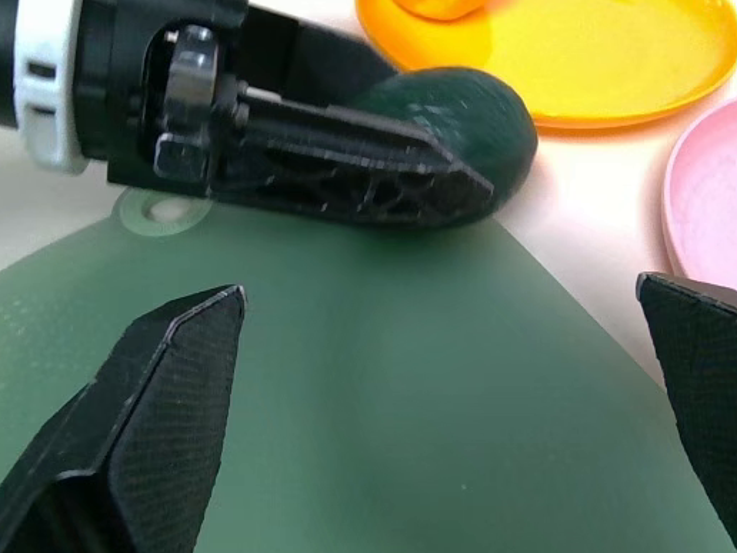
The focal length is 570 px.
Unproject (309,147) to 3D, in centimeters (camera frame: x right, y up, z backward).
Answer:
(-1.4, 3.1, -13.8)

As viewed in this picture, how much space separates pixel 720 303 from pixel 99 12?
0.134 meters

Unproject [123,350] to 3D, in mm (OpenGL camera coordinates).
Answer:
(-30, -9, -71)

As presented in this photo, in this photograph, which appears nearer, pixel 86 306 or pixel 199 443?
pixel 199 443

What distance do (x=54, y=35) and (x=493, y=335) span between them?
0.144 meters

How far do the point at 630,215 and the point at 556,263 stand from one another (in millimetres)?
44

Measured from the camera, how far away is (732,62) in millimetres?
263

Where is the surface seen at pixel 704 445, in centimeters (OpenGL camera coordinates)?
(4.8, -2.4, -7.9)

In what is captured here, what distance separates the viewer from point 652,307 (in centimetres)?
9.5

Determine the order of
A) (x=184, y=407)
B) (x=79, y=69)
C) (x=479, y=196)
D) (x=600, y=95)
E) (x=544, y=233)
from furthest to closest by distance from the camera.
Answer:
1. (x=600, y=95)
2. (x=544, y=233)
3. (x=479, y=196)
4. (x=79, y=69)
5. (x=184, y=407)

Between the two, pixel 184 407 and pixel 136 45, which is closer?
pixel 184 407

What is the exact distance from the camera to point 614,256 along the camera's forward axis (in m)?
0.209

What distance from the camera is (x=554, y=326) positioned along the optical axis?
0.188 metres

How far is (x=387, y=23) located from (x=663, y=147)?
0.498 ft

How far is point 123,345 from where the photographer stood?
72 mm

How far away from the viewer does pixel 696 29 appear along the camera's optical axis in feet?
0.972

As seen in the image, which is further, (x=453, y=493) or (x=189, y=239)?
(x=189, y=239)

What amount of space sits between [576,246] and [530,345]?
52 millimetres

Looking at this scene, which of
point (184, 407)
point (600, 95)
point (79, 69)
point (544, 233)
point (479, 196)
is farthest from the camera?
point (600, 95)

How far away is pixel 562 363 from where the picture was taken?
0.178 m

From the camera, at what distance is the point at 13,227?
0.717 ft

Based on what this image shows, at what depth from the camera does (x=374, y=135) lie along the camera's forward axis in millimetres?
144
